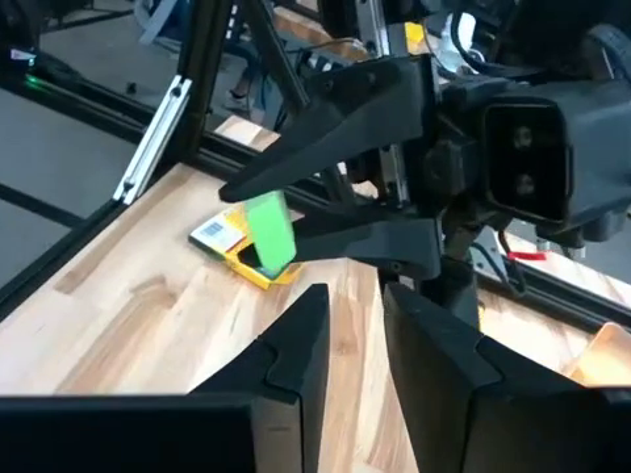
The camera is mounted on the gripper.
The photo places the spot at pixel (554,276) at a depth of 60.6 centimeters.
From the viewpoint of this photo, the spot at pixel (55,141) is 183.4 centimeters away.
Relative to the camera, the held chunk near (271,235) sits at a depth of 13.6 centimeters.
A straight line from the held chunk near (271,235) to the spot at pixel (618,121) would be 12.4 centimeters long.
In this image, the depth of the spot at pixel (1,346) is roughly 29.5 centimeters.
